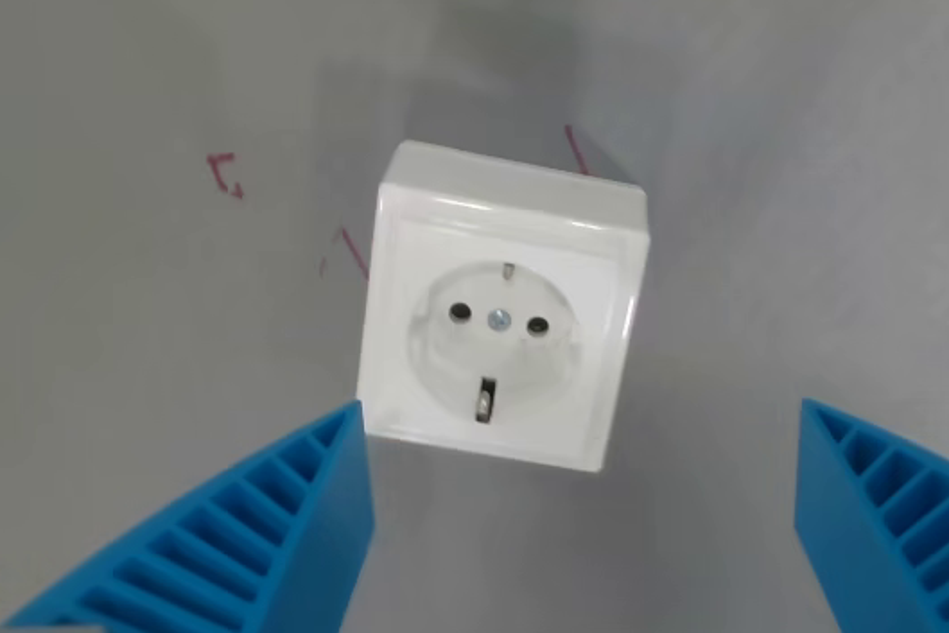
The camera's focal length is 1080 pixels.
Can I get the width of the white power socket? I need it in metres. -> 0.059
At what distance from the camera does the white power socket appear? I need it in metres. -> 0.256
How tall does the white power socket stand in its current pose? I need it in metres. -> 0.051
